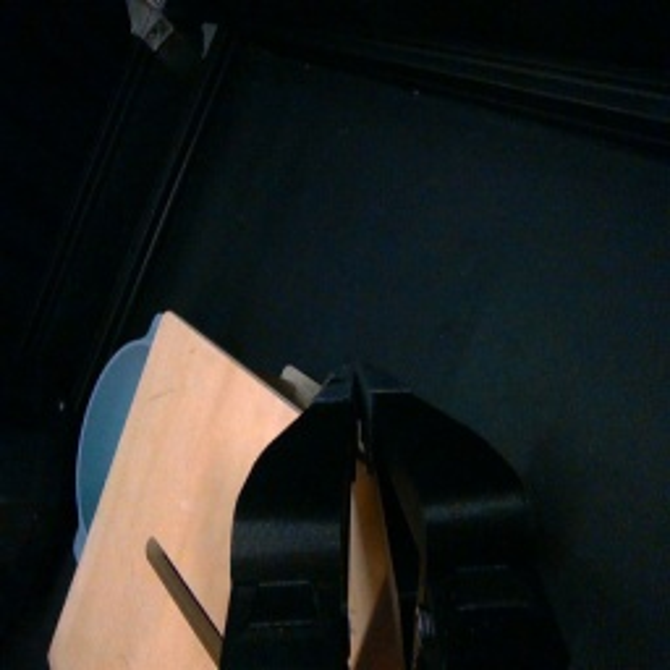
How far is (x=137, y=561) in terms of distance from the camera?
186mm

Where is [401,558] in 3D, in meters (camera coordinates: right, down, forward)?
(0.017, 0.043, 0.105)

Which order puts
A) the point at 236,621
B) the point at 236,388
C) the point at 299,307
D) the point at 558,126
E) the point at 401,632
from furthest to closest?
the point at 299,307
the point at 558,126
the point at 236,388
the point at 401,632
the point at 236,621

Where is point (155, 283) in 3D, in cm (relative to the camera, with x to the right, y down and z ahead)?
(-19.0, -4.2, 43.6)

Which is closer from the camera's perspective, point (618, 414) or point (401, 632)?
point (401, 632)

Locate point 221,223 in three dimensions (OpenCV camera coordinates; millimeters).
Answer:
(-110, -83, 400)

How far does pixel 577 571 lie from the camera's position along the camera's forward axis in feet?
0.62

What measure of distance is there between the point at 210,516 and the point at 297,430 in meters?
0.09

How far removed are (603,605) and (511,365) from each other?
0.09 metres

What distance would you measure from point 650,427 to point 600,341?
36 millimetres

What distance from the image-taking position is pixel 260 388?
0.551 feet

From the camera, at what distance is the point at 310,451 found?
8.9 centimetres

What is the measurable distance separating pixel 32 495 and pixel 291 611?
42.7 cm

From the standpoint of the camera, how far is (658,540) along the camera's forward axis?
174mm

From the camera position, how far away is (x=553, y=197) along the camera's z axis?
9.01 inches

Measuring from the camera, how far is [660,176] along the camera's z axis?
0.659 feet

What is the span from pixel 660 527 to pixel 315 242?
0.25m

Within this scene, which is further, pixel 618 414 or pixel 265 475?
pixel 618 414

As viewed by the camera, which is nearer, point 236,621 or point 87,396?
point 236,621

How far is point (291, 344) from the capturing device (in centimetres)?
31.5

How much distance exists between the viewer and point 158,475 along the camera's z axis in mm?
190

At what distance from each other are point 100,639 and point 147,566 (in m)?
0.04

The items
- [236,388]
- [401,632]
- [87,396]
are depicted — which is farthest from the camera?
[87,396]
